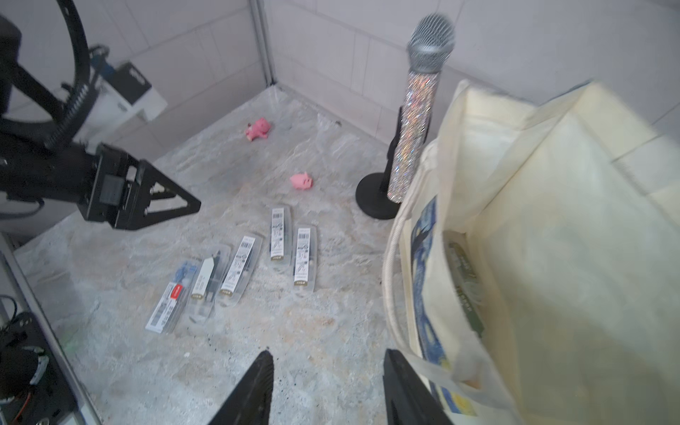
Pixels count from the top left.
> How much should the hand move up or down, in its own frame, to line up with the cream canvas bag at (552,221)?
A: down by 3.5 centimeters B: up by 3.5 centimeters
A
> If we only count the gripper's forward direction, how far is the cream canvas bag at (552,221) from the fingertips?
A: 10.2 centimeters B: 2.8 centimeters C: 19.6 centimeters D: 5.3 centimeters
C
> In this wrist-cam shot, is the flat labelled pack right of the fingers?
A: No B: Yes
B
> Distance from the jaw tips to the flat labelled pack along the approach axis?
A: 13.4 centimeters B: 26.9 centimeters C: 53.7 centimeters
B
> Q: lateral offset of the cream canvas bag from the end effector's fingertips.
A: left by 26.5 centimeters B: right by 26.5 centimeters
B
